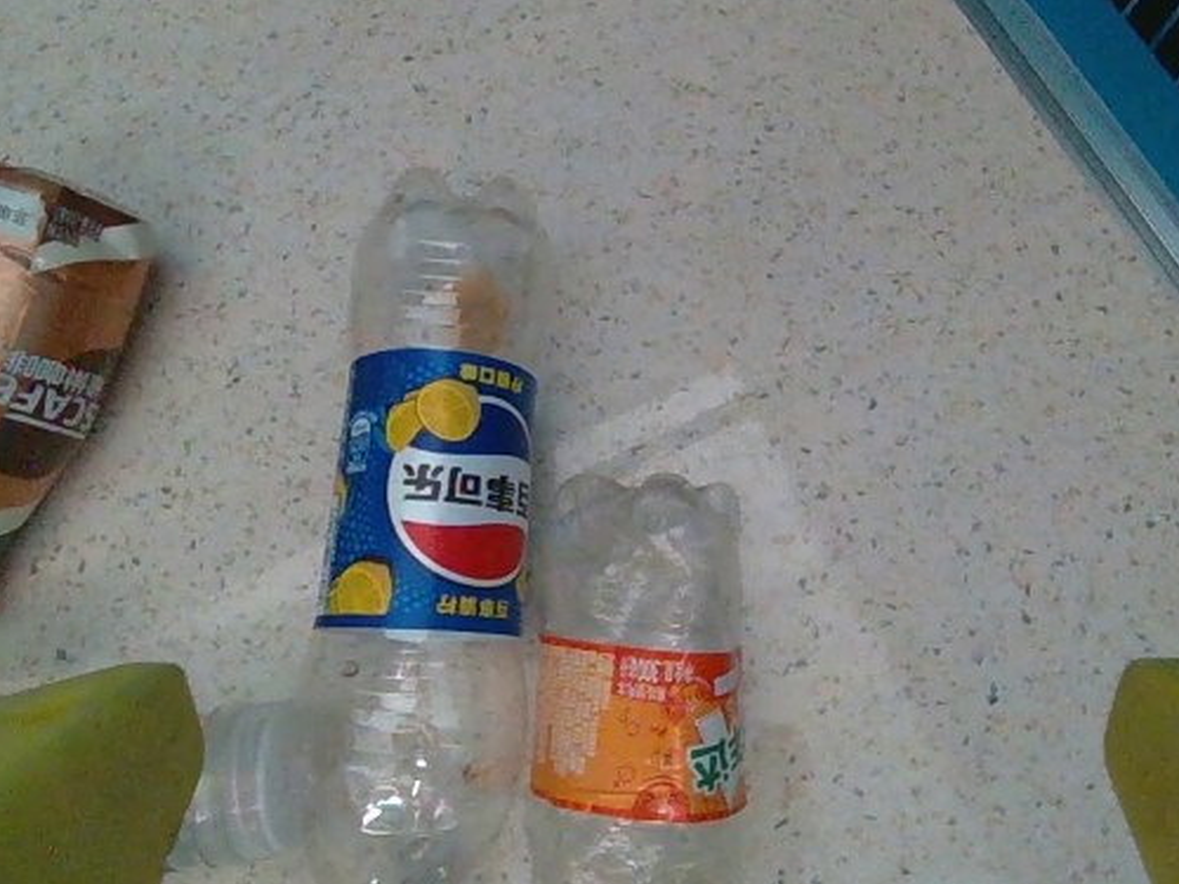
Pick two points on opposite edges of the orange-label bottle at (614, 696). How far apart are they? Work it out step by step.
Real size ~ 5.3 cm
Opposite edges: (536, 696), (739, 696)
Size in pixels = 739 - 536 = 203 px
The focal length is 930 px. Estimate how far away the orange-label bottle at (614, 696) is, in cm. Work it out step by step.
Distance = focal length * real size / size in pixels = 930 * 5.3 / 203 = 24.3 cm
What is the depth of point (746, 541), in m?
0.298
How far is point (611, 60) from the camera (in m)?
0.364
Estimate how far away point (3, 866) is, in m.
0.066
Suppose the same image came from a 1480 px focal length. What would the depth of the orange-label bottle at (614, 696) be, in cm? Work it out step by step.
Distance = focal length * real size / size in pixels = 1480 * 5.3 / 203 = 38.6 cm
